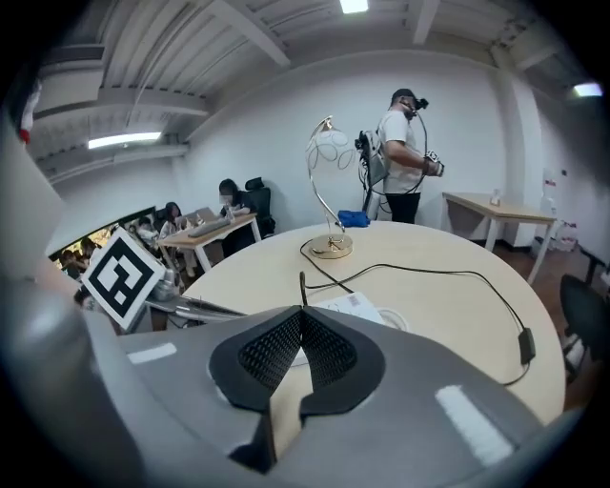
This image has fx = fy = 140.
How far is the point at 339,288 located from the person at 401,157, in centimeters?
Best guess: 82 cm.
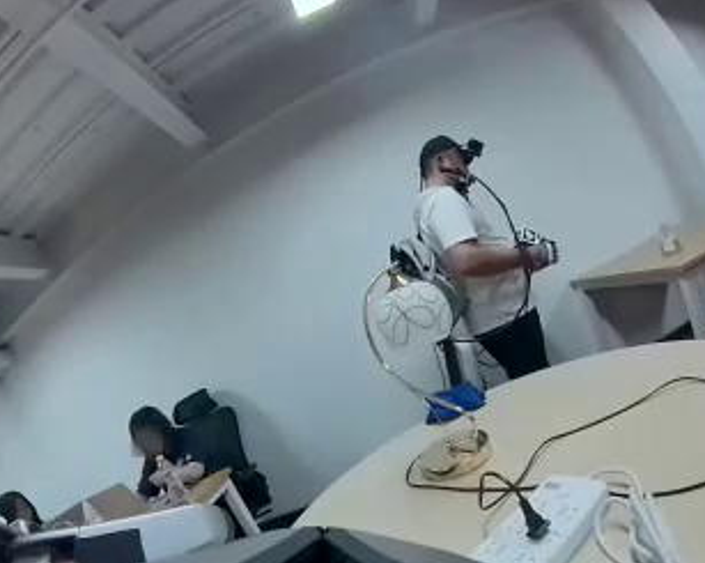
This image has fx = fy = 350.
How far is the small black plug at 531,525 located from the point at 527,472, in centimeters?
Best guess: 18 cm.
